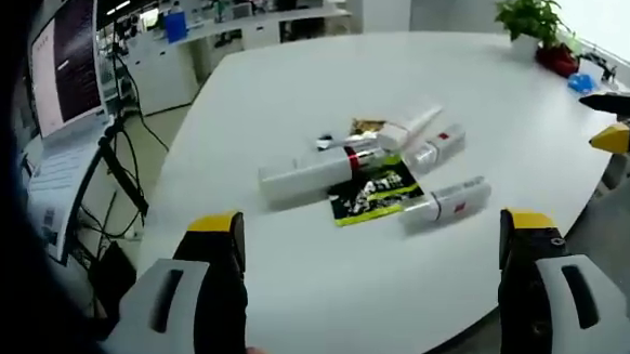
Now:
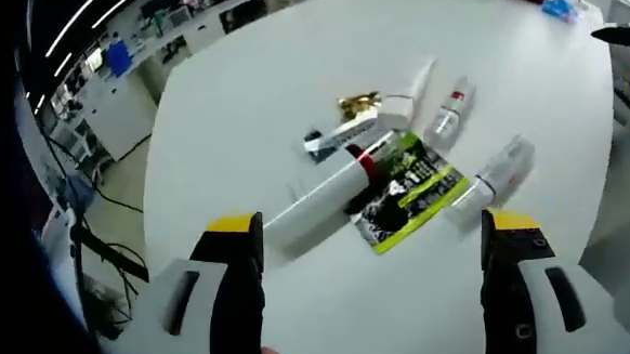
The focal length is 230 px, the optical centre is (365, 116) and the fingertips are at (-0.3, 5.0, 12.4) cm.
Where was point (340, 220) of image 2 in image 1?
[321, 195]
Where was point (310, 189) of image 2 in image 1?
[305, 166]
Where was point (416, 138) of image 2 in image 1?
[400, 159]
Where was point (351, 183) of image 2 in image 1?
[337, 173]
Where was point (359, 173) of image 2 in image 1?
[346, 168]
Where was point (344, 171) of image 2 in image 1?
[336, 162]
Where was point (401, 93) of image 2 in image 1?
[400, 124]
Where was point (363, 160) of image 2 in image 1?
[352, 160]
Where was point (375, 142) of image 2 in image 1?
[365, 150]
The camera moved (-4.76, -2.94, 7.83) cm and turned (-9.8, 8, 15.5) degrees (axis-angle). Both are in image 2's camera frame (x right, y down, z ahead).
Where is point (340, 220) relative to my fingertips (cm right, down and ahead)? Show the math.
Match in image 1: (321, 195)
Lens distortion: small
Without the rotation = (321, 195) rotated by (9.8, -8, -15.5) degrees = (307, 168)
Parallax in y = 168 - 220 = -52 px
Pixels from centre = 168 - 116 = 52 px
Depth = (focal length * move down - pixels from centre * move ahead) / parallax = (230 * (-2.94) - 52 * 7.83) / (-52) = (-676.2 - 407.16) / (-52) = -1083.36 / (-52) = 20.8 cm
Right of the camera ~ -2.5 cm
Down from the camera ~ 10.2 cm
Offset = (right, down, depth) - fingertips = (-2.5, 10.2, 20.8) - (-0.3, 5.0, 12.4) = (-2.2, 5.2, 8.4) cm
Between the fingers? no
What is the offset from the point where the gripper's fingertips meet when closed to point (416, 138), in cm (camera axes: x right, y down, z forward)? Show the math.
Match in image 1: (400, 159)
Lens distortion: small
Without the rotation = (400, 159) rotated by (9.8, -8, -15.5) degrees = (372, 113)
Parallax in x = 372 - 416 = -44 px
Pixels from centre = 372 - 365 = 7 px
Depth = (focal length * move right - pixels from centre * move ahead) / parallax = (230 * (-4.76) - 7 * 7.83) / (-44) = (-1094.8 - 54.81) / (-44) = -1149.61 / (-44) = 26.1 cm
Right of the camera = (x - centre x) * depth / focal length = (416 - 365) * 26.1 / 230 = 5.8 cm
Down from the camera = (y - centre y) * depth / focal length = (138 - 116) * 26.1 / 230 = 2.5 cm
Offset = (right, down, depth) - fingertips = (5.8, 2.5, 26.1) - (-0.3, 5.0, 12.4) = (6.1, -2.5, 13.7) cm
Between the fingers? no
